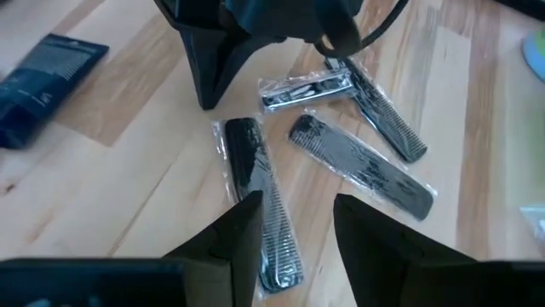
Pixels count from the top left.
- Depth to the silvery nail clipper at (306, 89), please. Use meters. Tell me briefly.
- Maybe 0.245m.
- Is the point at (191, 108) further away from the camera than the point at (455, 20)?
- No
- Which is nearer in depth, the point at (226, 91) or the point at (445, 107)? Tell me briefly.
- The point at (226, 91) is nearer the lens.
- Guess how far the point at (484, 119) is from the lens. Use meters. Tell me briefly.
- Looks like 0.274m.
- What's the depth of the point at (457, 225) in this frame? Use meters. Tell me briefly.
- 0.218m, roughly.
